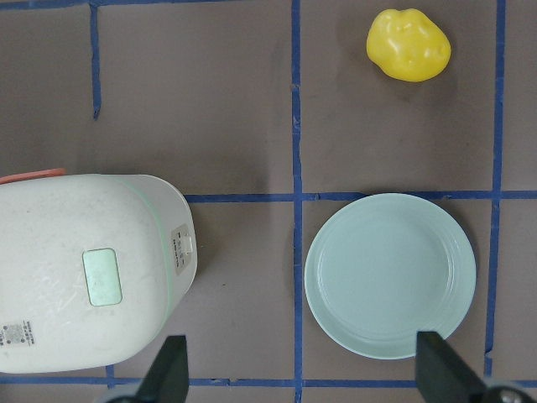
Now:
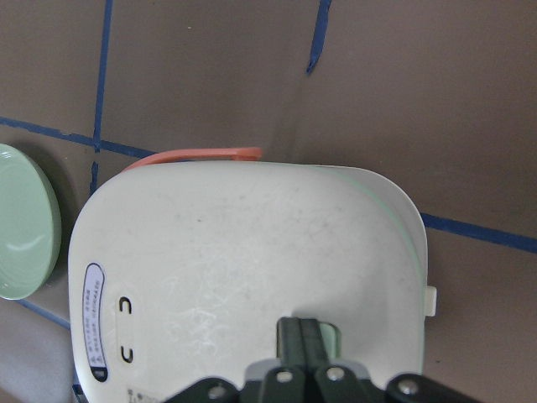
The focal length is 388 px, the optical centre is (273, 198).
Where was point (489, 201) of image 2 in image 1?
[223, 178]
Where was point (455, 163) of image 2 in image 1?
[199, 160]
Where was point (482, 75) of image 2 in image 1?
[201, 107]
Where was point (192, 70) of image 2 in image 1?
[2, 129]
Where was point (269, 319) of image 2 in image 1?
[77, 254]
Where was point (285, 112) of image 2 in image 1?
[85, 148]
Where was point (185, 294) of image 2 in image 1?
[27, 258]
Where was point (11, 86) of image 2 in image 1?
out of view
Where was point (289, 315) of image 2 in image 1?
[87, 249]
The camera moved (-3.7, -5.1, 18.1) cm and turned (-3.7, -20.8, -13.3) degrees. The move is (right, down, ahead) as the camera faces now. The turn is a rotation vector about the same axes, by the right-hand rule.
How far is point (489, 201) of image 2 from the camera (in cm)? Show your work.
Match in image 1: (223, 178)
Lens distortion: small
With the camera's turn undone = (223, 178) rotated by (3.7, 20.8, 13.3) degrees = (374, 157)
Parallax in x = 374 - 489 = -115 px
Pixels from centre = 374 - 273 = 101 px
Depth = (focal length · move right - pixels from centre · move ahead) / parallax = (388 · (-3.7) - 101 · 18.1) / (-115) = (-1435.6 - 1828.1) / (-115) = -3263.7 / (-115) = 28.4 cm
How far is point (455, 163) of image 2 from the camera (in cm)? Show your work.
Match in image 1: (199, 160)
Lens distortion: small
With the camera's turn undone = (199, 160) rotated by (3.7, 20.8, 13.3) degrees = (354, 135)
Parallax in x = 354 - 455 = -101 px
Pixels from centre = 354 - 273 = 81 px
Depth = (focal length · move right - pixels from centre · move ahead) / parallax = (388 · (-3.7) - 81 · 18.1) / (-101) = (-1435.6 - 1466.1) / (-101) = -2901.7 / (-101) = 28.7 cm
